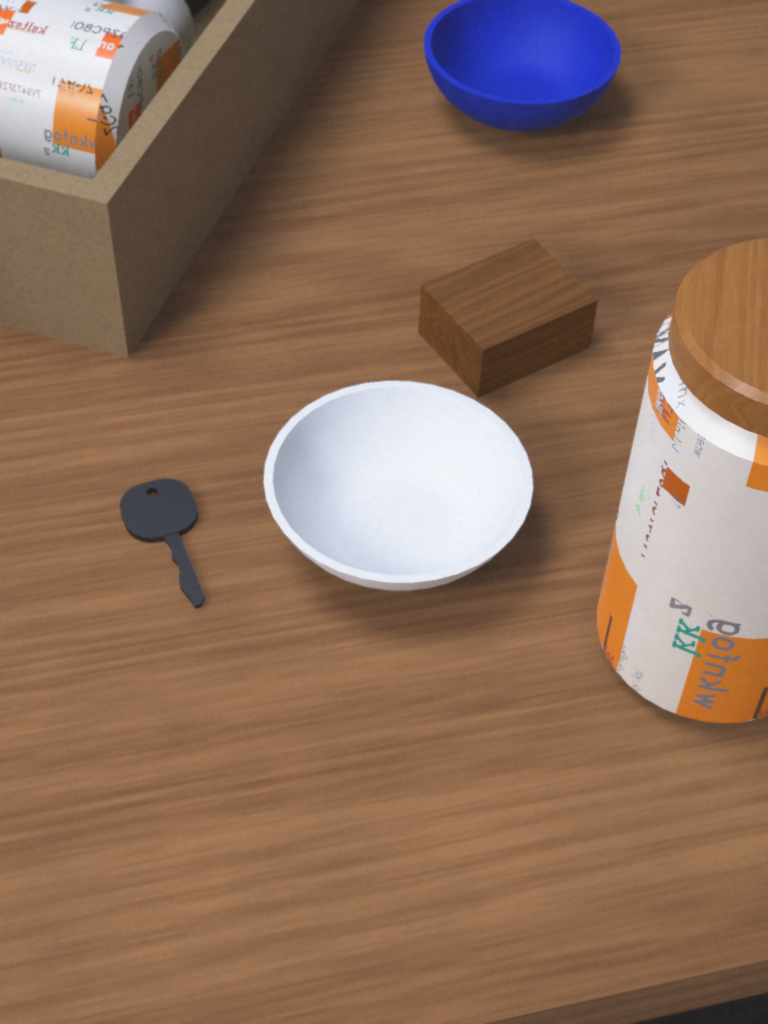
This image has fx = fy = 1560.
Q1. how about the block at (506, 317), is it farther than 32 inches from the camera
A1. No.

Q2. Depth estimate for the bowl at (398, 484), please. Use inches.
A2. Depth: 22.0 inches.

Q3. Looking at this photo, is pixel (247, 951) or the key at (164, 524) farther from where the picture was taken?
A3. It would be the key at (164, 524).

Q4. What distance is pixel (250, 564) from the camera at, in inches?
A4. Its depth is about 21.2 inches.

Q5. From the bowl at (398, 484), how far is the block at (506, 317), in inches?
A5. 3.2 inches

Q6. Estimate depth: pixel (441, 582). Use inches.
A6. 20.0 inches.

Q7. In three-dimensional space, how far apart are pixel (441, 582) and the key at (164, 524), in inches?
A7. It comes to 4.1 inches.

